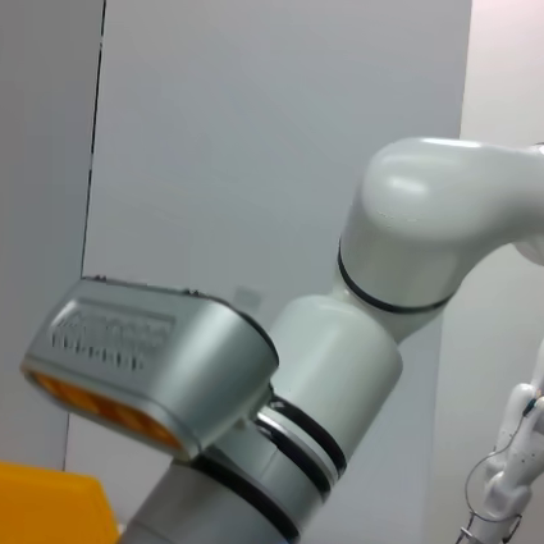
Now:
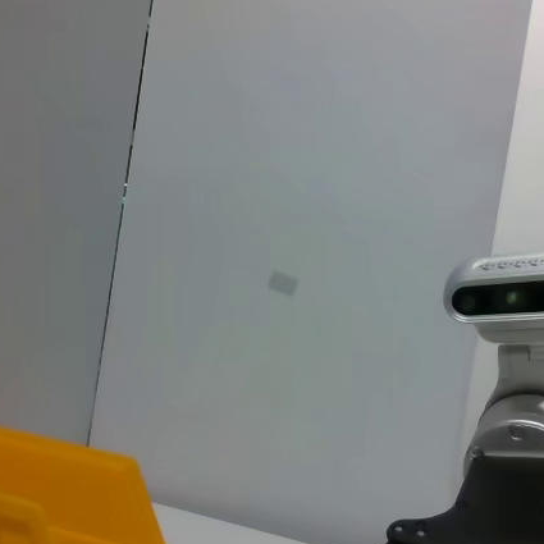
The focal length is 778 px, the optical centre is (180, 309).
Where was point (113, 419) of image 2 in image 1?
[86, 442]
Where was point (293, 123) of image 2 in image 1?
[248, 139]
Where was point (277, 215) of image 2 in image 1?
[237, 230]
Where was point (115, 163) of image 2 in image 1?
[75, 186]
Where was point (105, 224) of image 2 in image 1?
[68, 248]
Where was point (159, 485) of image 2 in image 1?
[135, 506]
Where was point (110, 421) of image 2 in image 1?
[83, 445]
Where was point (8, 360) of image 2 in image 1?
out of view
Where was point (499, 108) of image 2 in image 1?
[447, 114]
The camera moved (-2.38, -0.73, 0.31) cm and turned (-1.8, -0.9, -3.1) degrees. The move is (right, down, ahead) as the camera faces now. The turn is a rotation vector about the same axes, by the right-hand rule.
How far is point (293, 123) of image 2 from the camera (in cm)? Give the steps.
Match in image 1: (248, 139)
Lens distortion: small
With the camera's turn undone = (248, 139) rotated by (1.8, 0.9, 3.1) degrees = (271, 117)
Parallax in x = 271 - 293 = -22 px
Pixels from centre = 271 - 180 = 91 px
Depth = (focal length × move right - pixels from centre × move ahead) / parallax = (778 × (-2.38) - 91 × 0.31) / (-22) = (-1851.64 - 28.21) / (-22) = -1879.85 / (-22) = 85.4 cm
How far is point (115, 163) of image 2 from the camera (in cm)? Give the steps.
Match in image 1: (75, 186)
Lens distortion: small
With the camera's turn undone = (75, 186) rotated by (1.8, 0.9, 3.1) degrees = (94, 156)
Parallax in x = 94 - 115 = -21 px
Pixels from centre = 94 - 180 = -86 px
Depth = (focal length × move right - pixels from centre × move ahead) / parallax = (778 × (-2.38) - (-86) × 0.31) / (-21) = (-1851.64 - (-26.66)) / (-21) = -1824.98 / (-21) = 86.9 cm
